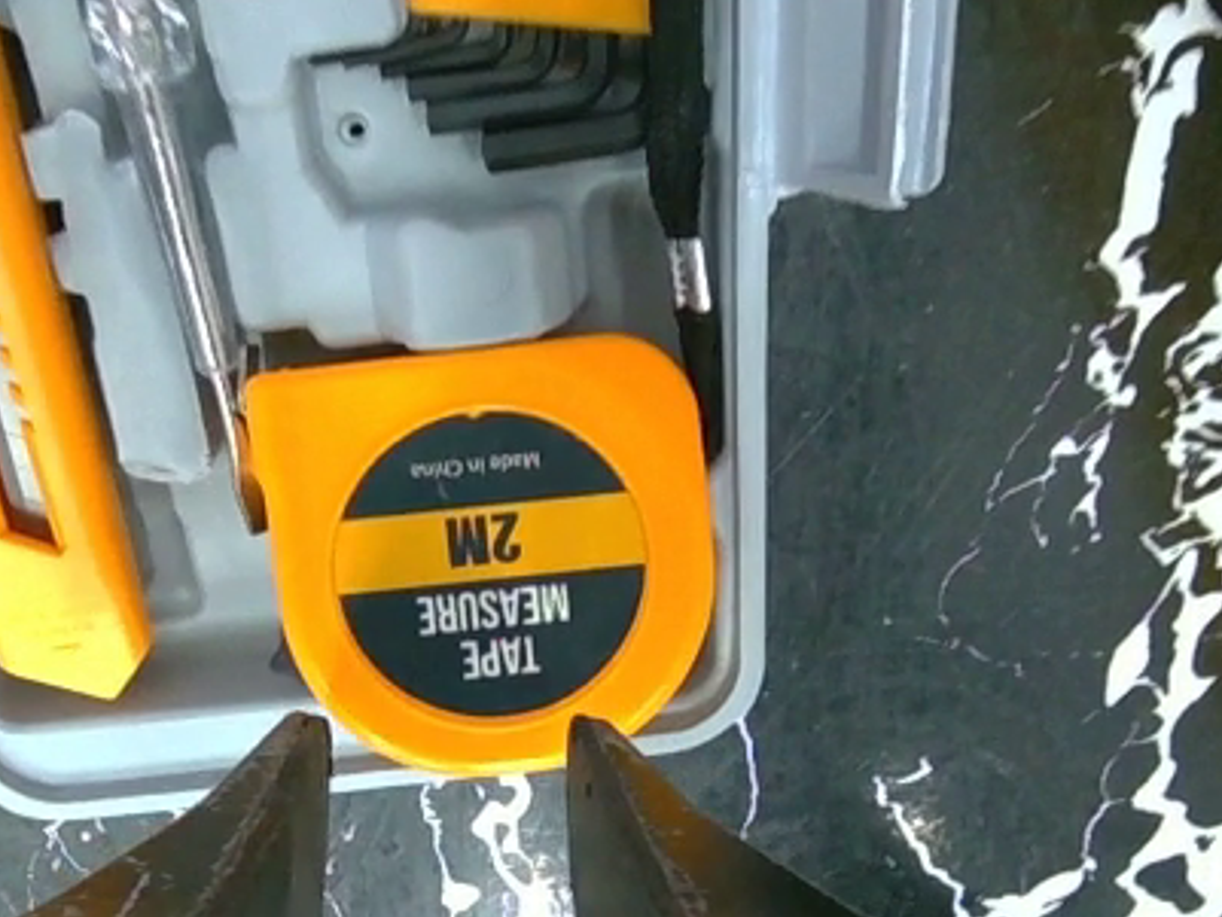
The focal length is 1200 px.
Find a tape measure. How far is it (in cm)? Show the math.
Location: (492, 513)
Endpoints: (280, 585), (712, 533)
Size in the image = sqrt((712 - 280)^2 + (585 - 533)^2) = 435 px
Real size ≈ 5.7 cm
Distance = focal length * real size / size in the image = 1200 * 5.7 / 435 = 15.7 cm
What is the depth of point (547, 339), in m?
0.157
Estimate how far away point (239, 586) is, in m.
0.189
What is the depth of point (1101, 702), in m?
0.210
